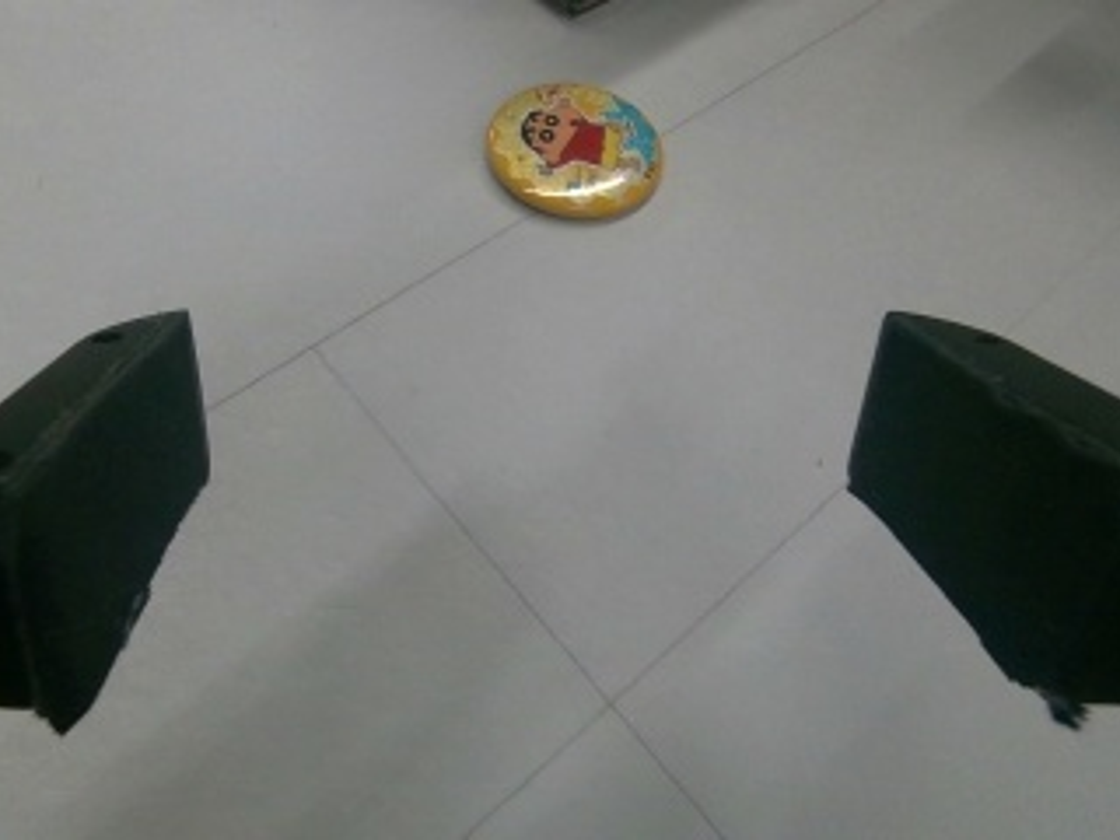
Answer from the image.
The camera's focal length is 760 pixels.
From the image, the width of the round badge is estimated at 4 cm.
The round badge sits 18 cm from the camera.
